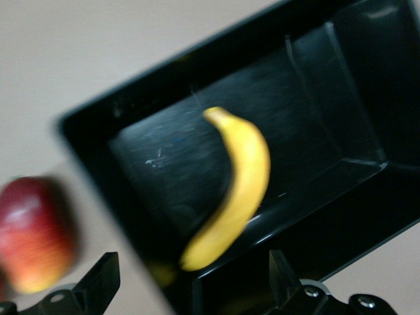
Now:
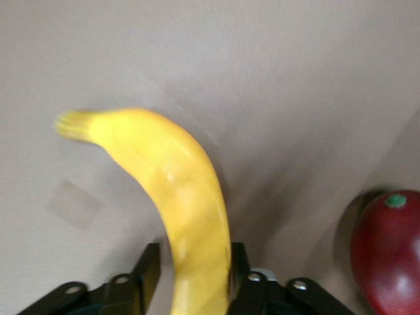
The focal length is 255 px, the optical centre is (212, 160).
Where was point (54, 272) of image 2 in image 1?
out of view
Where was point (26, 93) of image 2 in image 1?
out of view
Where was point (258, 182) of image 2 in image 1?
out of view
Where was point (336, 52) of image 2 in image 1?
[40, 93]
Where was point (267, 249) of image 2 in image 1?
out of view
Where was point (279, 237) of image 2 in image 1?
out of view
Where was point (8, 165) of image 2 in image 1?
out of view
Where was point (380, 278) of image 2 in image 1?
out of view
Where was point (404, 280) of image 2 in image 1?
out of view
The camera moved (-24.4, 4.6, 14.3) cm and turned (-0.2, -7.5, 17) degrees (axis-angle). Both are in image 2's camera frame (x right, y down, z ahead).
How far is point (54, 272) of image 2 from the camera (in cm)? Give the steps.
Match in image 1: out of view, so can't triangulate
Depth ≈ 16.3 cm
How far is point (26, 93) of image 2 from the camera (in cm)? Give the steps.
Match in image 1: out of view, so can't triangulate
Depth ≈ 15.3 cm
